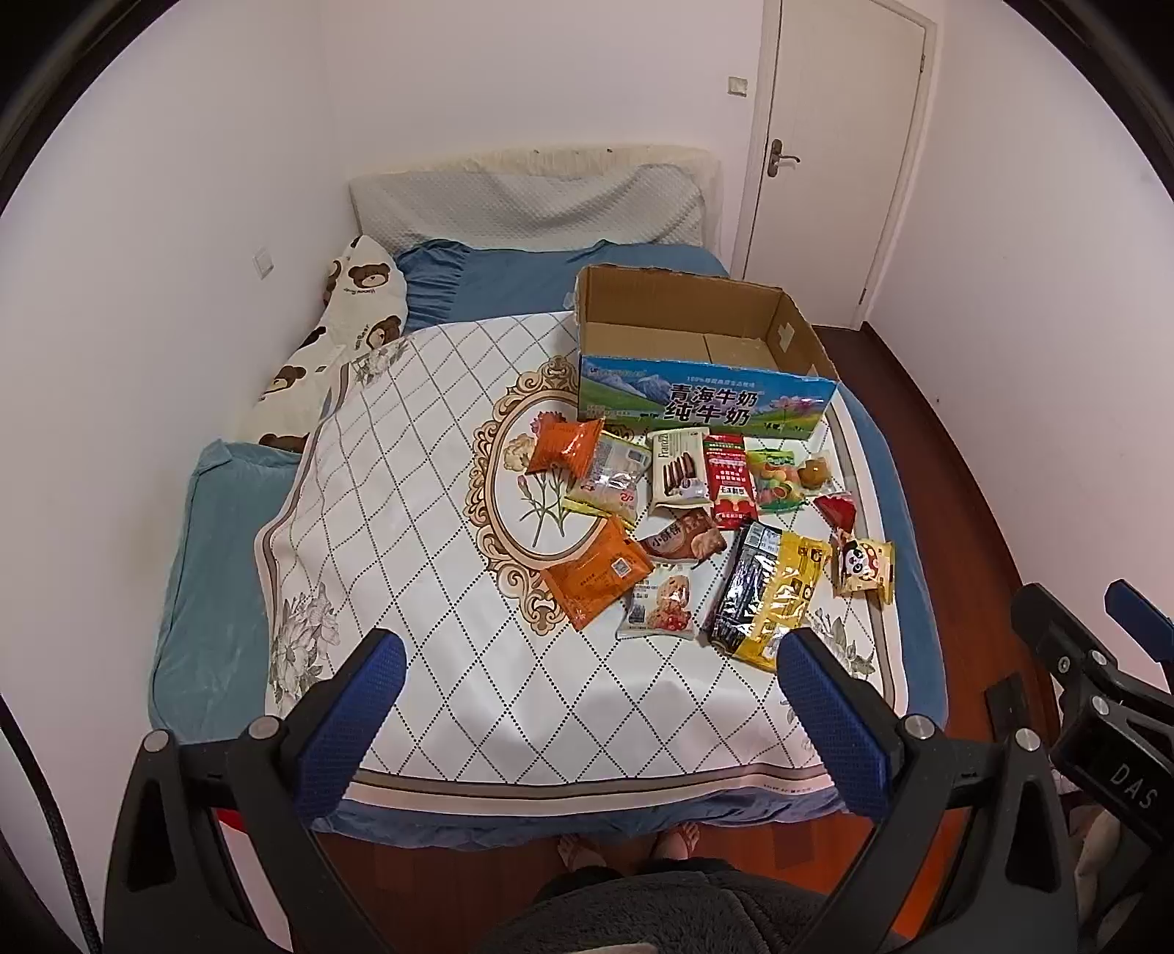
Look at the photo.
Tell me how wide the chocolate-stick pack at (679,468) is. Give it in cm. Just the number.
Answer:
5.1
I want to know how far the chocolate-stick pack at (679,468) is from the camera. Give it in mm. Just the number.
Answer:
408
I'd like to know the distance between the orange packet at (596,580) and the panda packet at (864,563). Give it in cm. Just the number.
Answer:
25.3
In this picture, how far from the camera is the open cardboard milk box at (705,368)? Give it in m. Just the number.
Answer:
0.379
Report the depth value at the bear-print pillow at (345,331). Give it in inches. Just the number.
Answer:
48.4
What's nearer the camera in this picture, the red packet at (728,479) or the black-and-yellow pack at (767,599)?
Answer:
black-and-yellow pack
